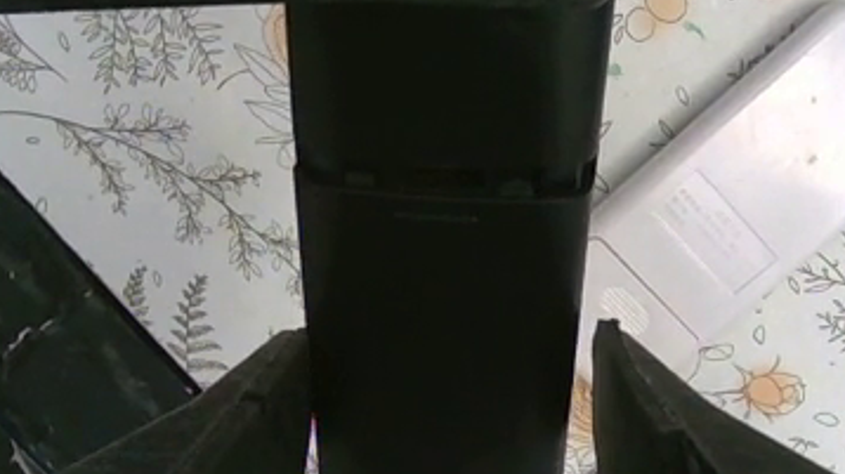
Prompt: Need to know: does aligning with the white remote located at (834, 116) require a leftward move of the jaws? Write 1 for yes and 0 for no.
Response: 0

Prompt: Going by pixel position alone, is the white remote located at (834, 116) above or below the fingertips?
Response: The white remote located at (834, 116) appears above the fingertips in the image.

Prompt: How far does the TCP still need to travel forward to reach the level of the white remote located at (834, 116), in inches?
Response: Close to 4.5 in.

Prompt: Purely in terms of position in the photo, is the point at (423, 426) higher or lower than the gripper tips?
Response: The point at (423, 426) is lower in the photo.

